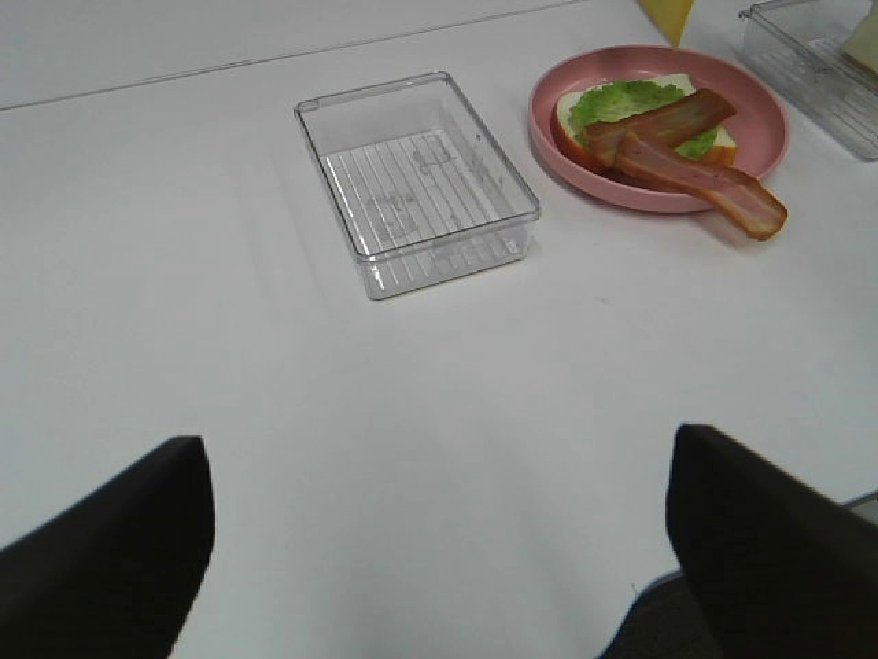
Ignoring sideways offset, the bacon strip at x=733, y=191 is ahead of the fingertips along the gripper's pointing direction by 38.1 cm.
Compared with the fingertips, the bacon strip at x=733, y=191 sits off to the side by 21.9 cm right.
